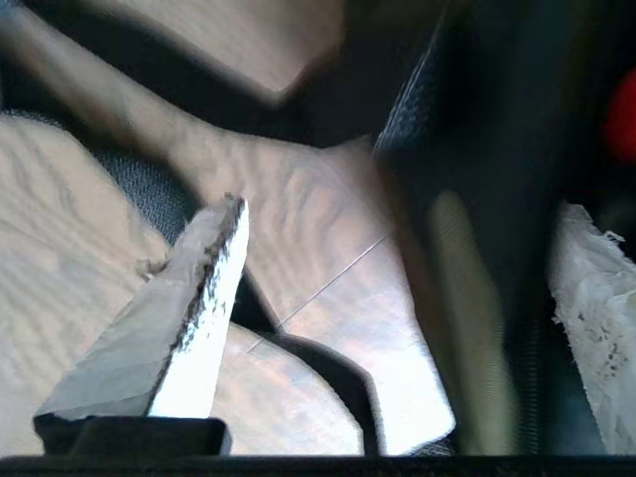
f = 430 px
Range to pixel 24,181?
24.7 cm

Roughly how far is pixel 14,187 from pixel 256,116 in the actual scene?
14.0 cm

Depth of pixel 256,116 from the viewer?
23.0 cm

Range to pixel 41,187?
24.9 cm

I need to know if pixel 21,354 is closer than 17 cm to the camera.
no

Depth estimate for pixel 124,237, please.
27.0 cm

